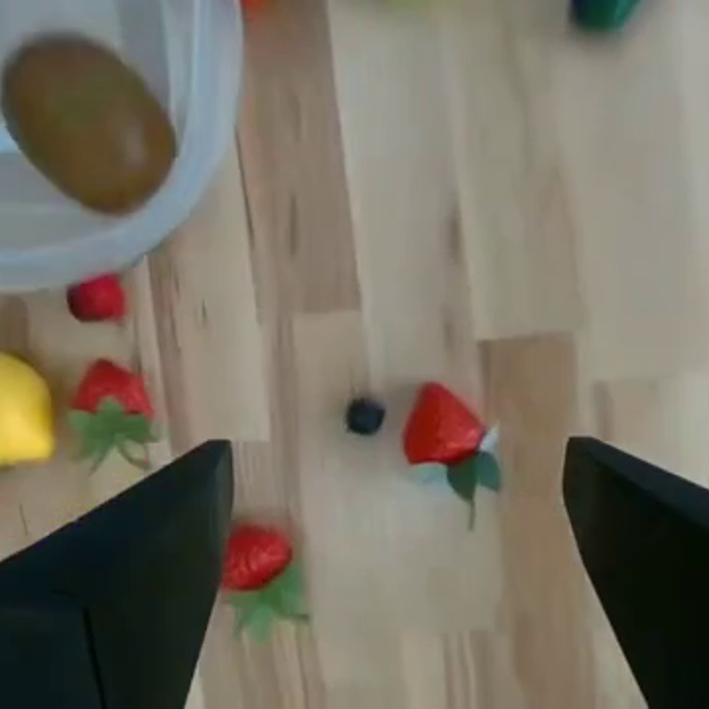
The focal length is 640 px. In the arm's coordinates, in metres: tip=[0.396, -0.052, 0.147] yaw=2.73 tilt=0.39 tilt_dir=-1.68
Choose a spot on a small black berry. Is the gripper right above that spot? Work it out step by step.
Small black berry: at (365, 412)
Spot straight below the gripper: (415, 411)
Offset right in the picture ≈ -0.020 m
Offset up in the picture ≈ -0.002 m
Picture right, in the arm's axes = (cos(yaw), sin(yaw)) = (cos(2.73), sin(2.73)) = (-0.916, 0.400)
Picture up, in the arm's axes = (-sin(yaw), cos(yaw)) = (-0.400, -0.916)
Move = offset right · picture right + offset up · picture up = -0.020 · (-0.916, 0.400) + (-0.002) · (-0.400, -0.916) = (0.019, -0.006) m
Goal = tip + move = (0.396, -0.052) + (0.019, -0.006) = (0.415, -0.058) m
Distance to move = √(0.019² + (-0.006)²) = 0.01992 m
Lined up (within 0.02 m)? 0.01992 < 0.02, so yes
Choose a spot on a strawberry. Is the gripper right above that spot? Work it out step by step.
Strawberry: at (111, 410)
Spot straight below the gripper: (415, 411)
Offset right in the picture ≈ -0.116 m
Offset up in the picture ≈ -0.001 m
Picture right, in the arm's axes = (cos(yaw), sin(yaw)) = (cos(2.73), sin(2.73)) = (-0.916, 0.400)
Picture up, in the arm's axes = (-sin(yaw), cos(yaw)) = (-0.400, -0.916)
Move = offset right · picture right + offset up · picture up = -0.116 · (-0.916, 0.400) + (-0.001) · (-0.400, -0.916) = (0.107, -0.045) m
Goal = tip + move = (0.396, -0.052) + (0.107, -0.045) = (0.503, -0.097) m
Distance to move = √(0.107² + (-0.045)²) = 0.116 m
Lined up (within 0.02 m)? 0.116 ≥ 0.02, so no
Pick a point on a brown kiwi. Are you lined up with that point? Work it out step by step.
Brown kiwi: at (85, 117)
Spot straight below the gripper: (415, 411)
Offset right in the picture ≈ -0.116 m
Offset up in the picture ≈ 0.105 m
Picture right, in the arm's axes = (cos(yaw), sin(yaw)) = (cos(2.73), sin(2.73)) = (-0.916, 0.400)
Picture up, in the arm's axes = (-sin(yaw), cos(yaw)) = (-0.400, -0.916)
Move = offset right · picture right + offset up · picture up = -0.116 · (-0.916, 0.400) + 0.105 · (-0.400, -0.916) = (0.064, -0.143) m
Goal = tip + move = (0.396, -0.052) + (0.064, -0.143) = (0.460, -0.195) m
Distance to move = √(0.064² + (-0.143)²) = 0.157 m
Lined up (within 0.02 m)? 0.157 ≥ 0.02, so no
